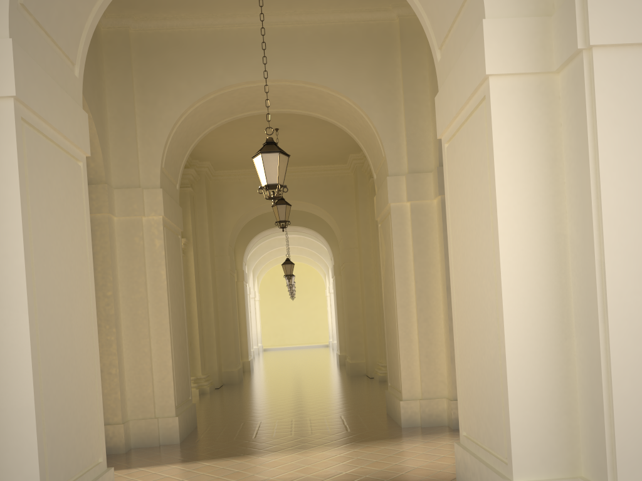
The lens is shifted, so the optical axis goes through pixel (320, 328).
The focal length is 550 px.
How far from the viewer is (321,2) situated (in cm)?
831

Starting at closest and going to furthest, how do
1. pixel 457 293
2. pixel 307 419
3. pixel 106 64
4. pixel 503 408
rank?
pixel 503 408
pixel 457 293
pixel 106 64
pixel 307 419

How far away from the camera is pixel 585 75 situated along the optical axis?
3904 millimetres

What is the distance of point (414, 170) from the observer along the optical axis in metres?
8.65

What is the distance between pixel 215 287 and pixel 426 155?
377 inches

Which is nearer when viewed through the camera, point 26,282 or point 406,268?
point 26,282

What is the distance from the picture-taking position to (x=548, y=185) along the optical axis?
14.0 ft

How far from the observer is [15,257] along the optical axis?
161 inches

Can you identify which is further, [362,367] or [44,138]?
[362,367]

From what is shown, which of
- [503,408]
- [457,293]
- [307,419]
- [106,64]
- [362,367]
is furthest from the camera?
[362,367]

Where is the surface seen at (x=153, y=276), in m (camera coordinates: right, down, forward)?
(-2.62, -0.81, 8.59)

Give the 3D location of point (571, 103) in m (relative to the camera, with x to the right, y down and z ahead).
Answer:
(1.87, -1.68, 4.10)

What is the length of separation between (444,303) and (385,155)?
2541 mm

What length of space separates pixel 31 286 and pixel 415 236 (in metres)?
5.91

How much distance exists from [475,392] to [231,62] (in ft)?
21.6

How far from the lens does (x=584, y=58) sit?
391 cm

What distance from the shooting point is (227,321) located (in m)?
17.1

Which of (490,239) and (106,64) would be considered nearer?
(490,239)

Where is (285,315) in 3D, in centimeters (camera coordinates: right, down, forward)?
(-282, -96, 4377)

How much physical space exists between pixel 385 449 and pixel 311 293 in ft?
121

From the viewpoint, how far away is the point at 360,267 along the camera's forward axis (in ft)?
55.8

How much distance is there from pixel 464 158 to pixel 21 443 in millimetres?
4352

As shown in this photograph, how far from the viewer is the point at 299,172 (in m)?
17.0
